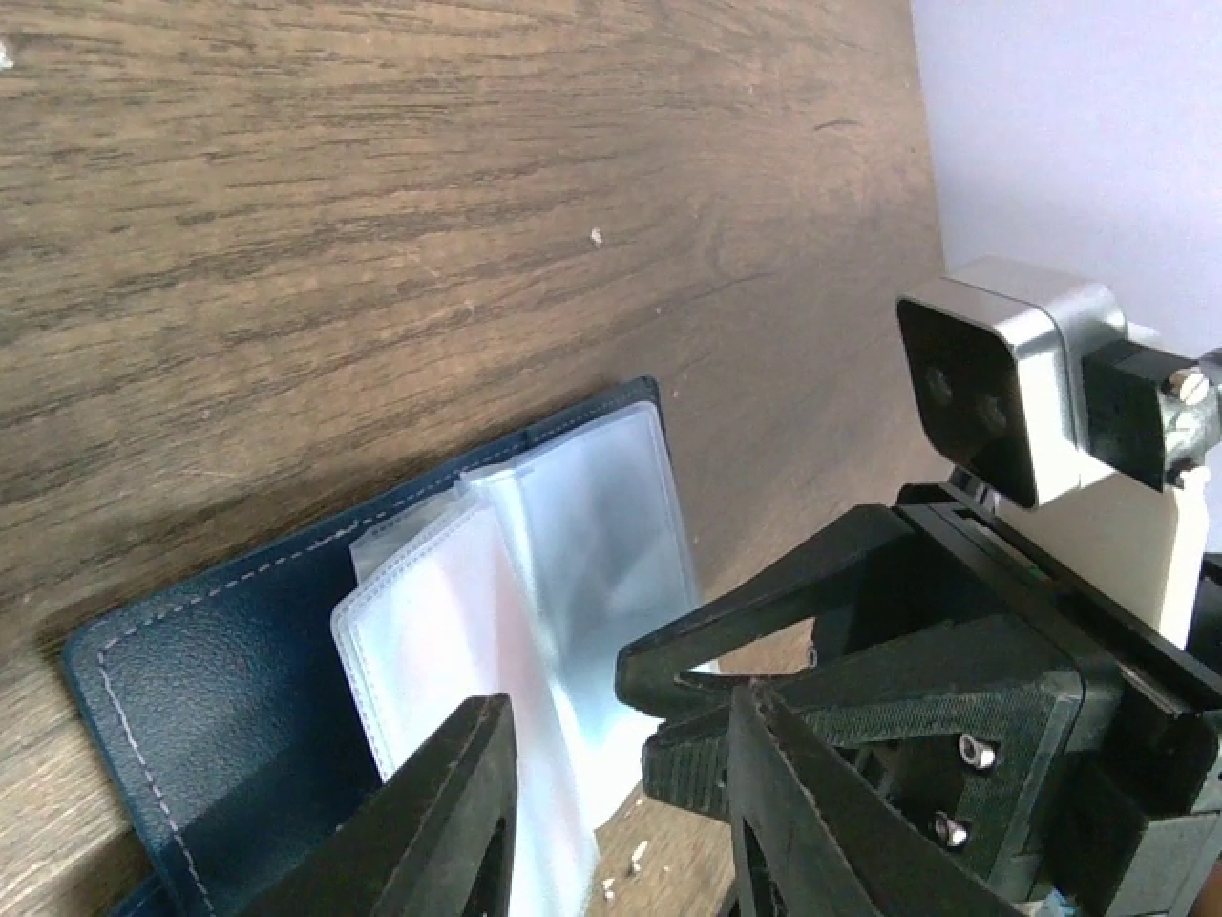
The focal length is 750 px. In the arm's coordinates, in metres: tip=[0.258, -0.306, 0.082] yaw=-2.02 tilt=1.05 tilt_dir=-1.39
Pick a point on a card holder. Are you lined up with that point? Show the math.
Card holder: at (210, 686)
Spot straight below the gripper: (393, 696)
Error right in the picture: about -0.019 m
Error up in the picture: about 0.002 m
Picture right, in the arm's axes = (cos(yaw), sin(yaw)) = (cos(-2.02), sin(-2.02)) = (-0.434, -0.901)
Picture up, in the arm's axes = (-sin(yaw), cos(yaw)) = (0.901, -0.434)
Move = error right * picture right + error up * picture up = -0.019 * (-0.434, -0.901) + 0.002 * (0.901, -0.434) = (0.010, 0.016) m
New position = tip + move = (0.258, -0.306) + (0.010, 0.016) = (0.268, -0.290) m
Length of the move = sqrt(0.010^2 + 0.016^2) = 0.019 m
Lined up (within 0.02 m)? 0.019 < 0.02, so yes
